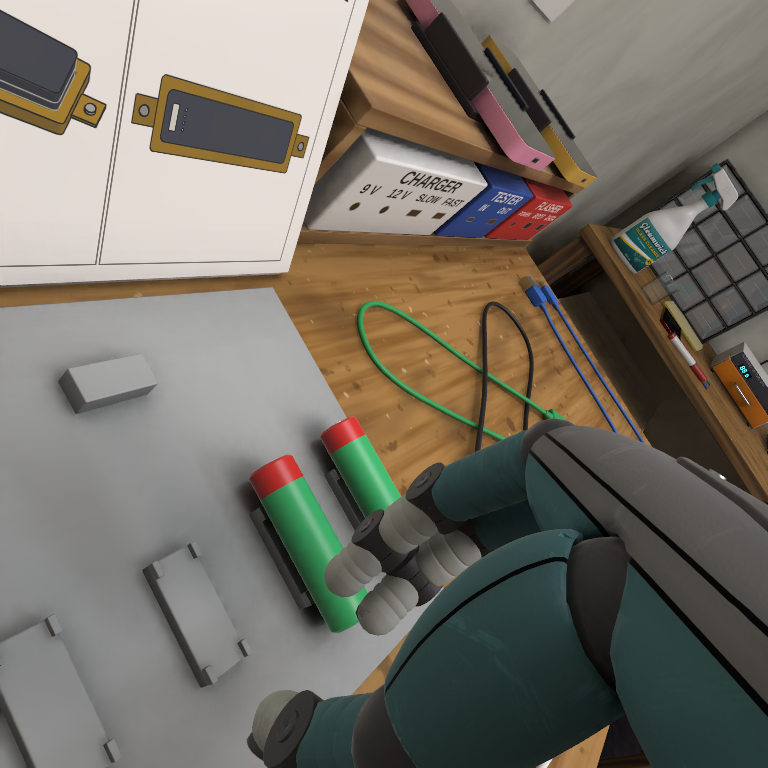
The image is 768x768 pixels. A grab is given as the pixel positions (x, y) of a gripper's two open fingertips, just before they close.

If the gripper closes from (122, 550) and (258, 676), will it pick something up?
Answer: Yes

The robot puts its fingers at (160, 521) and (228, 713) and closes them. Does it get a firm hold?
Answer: Yes

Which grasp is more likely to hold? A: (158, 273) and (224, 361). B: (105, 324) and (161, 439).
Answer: B

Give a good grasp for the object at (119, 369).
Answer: [[82, 342], [131, 431]]

